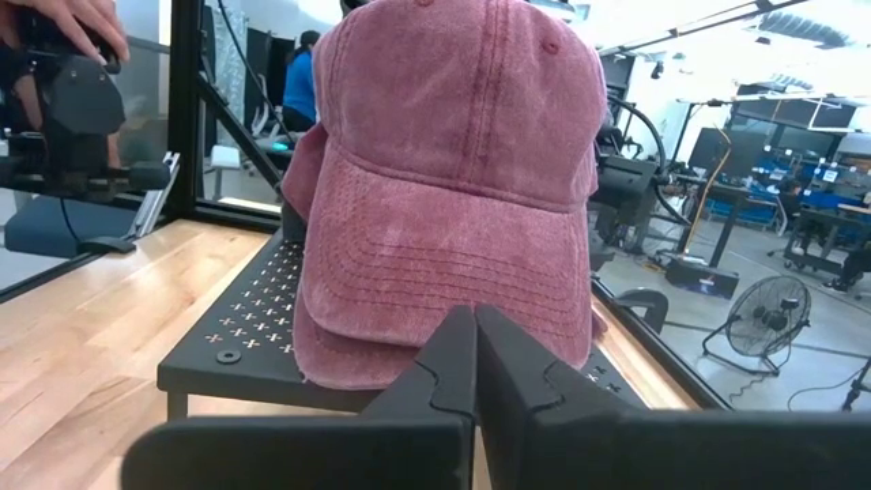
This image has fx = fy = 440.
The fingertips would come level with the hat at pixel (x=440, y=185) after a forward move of 8 centimeters.
